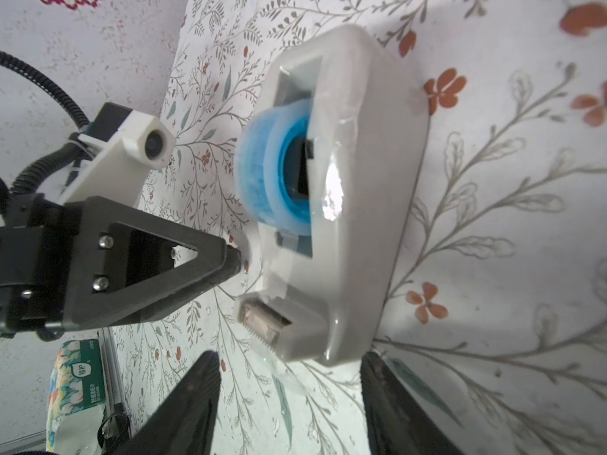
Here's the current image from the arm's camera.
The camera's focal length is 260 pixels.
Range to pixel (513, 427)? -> roughly 0.082 metres
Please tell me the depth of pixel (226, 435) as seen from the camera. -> roughly 0.175 metres
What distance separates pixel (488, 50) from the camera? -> roughly 0.097 metres
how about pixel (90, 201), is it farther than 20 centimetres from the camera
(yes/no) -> no
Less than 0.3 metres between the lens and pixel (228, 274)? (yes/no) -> yes
